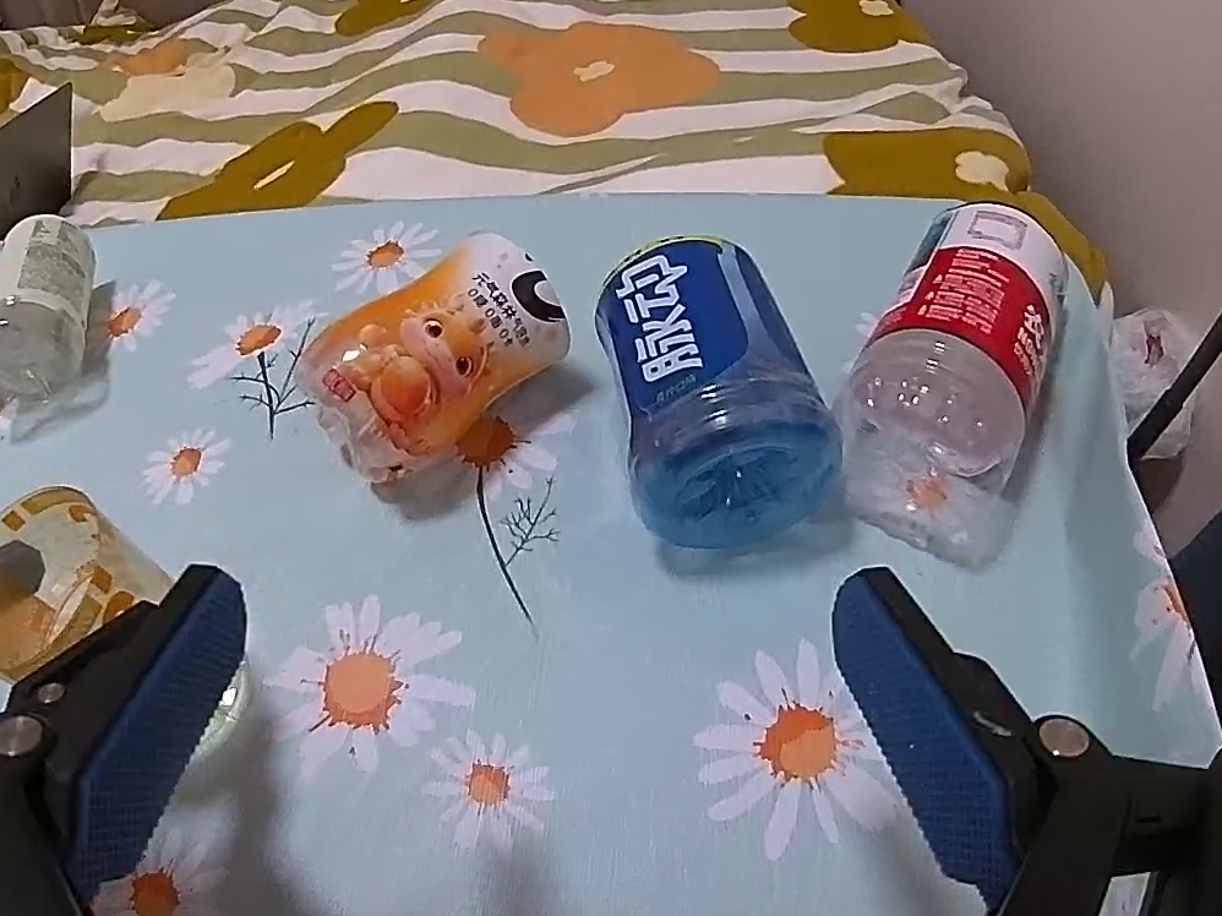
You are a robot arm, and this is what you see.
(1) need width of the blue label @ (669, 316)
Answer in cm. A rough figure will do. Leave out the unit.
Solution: 4
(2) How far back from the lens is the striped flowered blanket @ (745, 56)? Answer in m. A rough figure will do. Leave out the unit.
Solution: 0.84
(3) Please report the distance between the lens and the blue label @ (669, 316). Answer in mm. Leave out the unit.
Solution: 229
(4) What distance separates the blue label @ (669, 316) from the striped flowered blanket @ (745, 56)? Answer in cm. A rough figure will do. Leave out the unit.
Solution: 75
